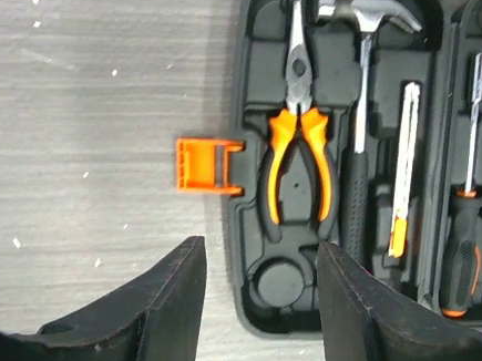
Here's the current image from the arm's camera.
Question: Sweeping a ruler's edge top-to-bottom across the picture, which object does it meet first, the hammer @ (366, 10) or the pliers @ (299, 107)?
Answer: The hammer.

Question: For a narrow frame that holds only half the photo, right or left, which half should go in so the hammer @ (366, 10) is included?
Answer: Right.

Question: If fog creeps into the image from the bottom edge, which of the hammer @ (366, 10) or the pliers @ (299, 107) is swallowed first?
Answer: The pliers.

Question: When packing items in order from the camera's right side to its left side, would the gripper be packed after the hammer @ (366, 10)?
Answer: Yes.

